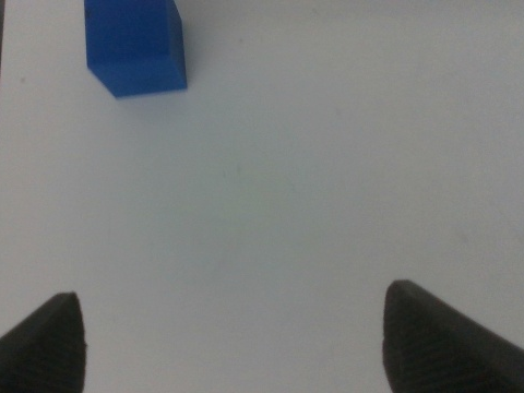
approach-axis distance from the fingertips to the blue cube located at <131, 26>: 21.2 centimetres
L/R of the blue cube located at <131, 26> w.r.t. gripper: left
